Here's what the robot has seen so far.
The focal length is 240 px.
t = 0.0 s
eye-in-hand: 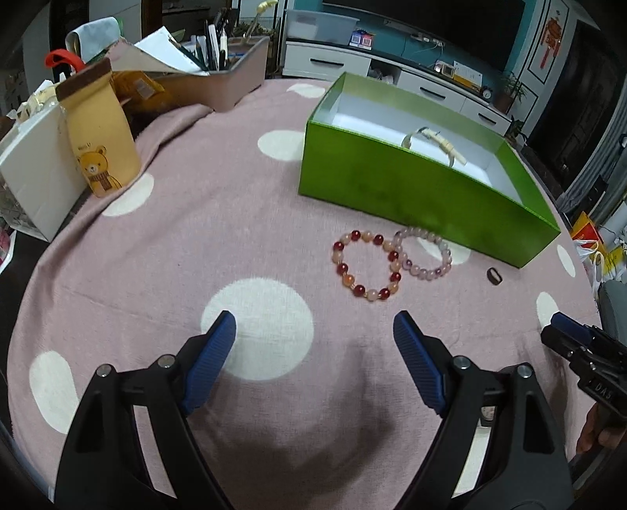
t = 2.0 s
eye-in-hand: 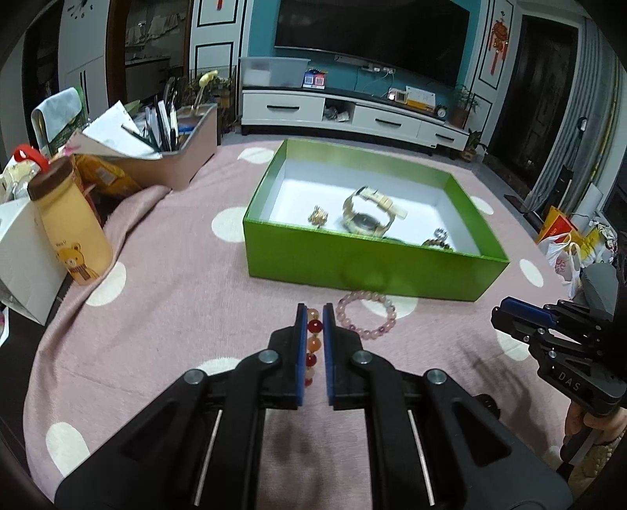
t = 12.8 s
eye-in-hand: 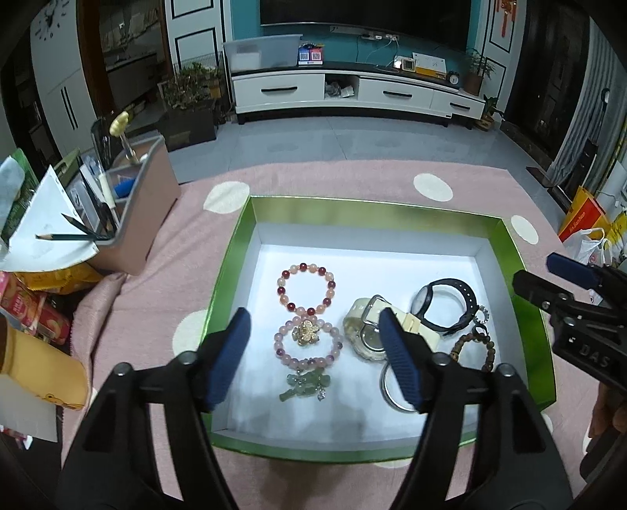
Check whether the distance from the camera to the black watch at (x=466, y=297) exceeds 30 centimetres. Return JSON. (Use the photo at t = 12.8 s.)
{"value": false}
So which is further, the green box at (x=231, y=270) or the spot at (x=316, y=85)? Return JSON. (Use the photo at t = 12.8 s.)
{"value": "spot at (x=316, y=85)"}
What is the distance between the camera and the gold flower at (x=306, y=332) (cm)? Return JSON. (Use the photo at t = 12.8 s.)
{"value_cm": 20.2}
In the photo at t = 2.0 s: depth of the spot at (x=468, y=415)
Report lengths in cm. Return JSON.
{"value_cm": 4.6}
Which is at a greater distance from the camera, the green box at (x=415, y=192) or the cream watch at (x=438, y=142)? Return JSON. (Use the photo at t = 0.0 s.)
{"value": "cream watch"}
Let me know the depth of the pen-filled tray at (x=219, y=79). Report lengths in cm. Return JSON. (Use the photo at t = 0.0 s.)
{"value_cm": 25.5}
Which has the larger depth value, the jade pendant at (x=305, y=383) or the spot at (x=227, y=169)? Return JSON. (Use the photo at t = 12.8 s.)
{"value": "spot at (x=227, y=169)"}
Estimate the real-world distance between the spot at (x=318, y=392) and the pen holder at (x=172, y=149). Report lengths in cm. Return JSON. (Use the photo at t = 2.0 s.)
{"value_cm": 38.3}
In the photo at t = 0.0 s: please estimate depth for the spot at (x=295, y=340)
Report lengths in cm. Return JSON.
{"value_cm": 14.3}
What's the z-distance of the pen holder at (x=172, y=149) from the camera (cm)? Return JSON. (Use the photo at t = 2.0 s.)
{"value_cm": 31.1}
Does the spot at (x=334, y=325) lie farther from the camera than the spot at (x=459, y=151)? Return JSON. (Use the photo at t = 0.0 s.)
{"value": false}
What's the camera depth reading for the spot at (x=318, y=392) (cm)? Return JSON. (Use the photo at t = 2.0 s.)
{"value_cm": 16.8}
